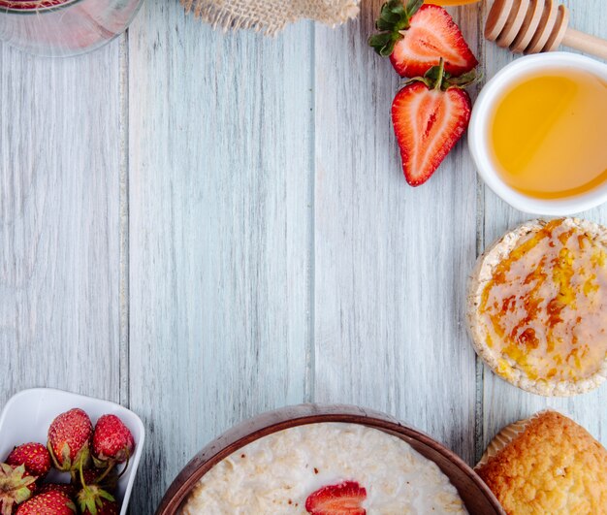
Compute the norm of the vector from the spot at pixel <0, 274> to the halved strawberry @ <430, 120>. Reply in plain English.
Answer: The Euclidean distance from the spot at pixel <0, 274> to the halved strawberry @ <430, 120> measures 19.9 centimeters.
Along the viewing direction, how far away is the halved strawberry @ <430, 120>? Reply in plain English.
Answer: Measured from the camera, the halved strawberry @ <430, 120> is 53.0 centimeters away.
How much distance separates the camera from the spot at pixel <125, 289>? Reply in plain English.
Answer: The spot at pixel <125, 289> is at a depth of 53.4 centimeters.
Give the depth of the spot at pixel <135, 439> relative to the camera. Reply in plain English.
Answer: The depth of the spot at pixel <135, 439> is 51.9 centimeters.
